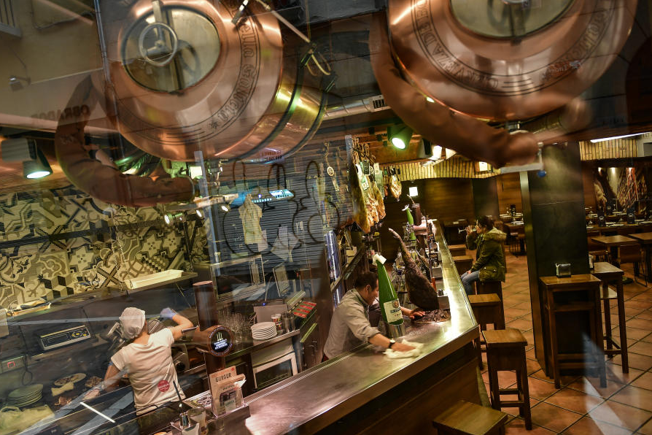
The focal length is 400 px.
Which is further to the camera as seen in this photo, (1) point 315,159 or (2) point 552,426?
(2) point 552,426

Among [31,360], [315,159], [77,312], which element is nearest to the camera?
[315,159]

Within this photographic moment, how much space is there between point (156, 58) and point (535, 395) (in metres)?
3.92

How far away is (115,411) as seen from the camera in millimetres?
2043

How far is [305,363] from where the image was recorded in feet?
11.2

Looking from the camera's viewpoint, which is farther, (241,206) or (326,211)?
(326,211)

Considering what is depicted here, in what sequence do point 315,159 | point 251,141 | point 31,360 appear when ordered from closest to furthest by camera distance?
point 251,141, point 315,159, point 31,360

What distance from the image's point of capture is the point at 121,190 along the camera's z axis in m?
1.68

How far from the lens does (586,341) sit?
3789 mm

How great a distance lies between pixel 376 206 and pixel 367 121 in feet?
8.05

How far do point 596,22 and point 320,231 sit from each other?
2.88 metres

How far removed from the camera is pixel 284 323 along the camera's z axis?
3154 mm

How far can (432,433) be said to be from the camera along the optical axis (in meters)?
2.18

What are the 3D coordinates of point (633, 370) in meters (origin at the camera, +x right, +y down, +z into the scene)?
(2.74, 1.36, 3.55)

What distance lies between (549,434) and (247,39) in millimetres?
3392

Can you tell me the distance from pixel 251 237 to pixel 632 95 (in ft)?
8.05

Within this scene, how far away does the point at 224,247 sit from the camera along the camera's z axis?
342 centimetres

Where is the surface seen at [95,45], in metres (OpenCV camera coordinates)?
(-0.92, -0.68, 1.58)

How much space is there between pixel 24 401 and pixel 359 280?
7.42 ft

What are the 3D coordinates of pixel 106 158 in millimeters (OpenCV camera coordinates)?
(-892, -241, 1606)

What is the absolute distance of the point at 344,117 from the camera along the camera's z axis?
1.81 meters

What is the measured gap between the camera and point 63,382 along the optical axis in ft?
9.38
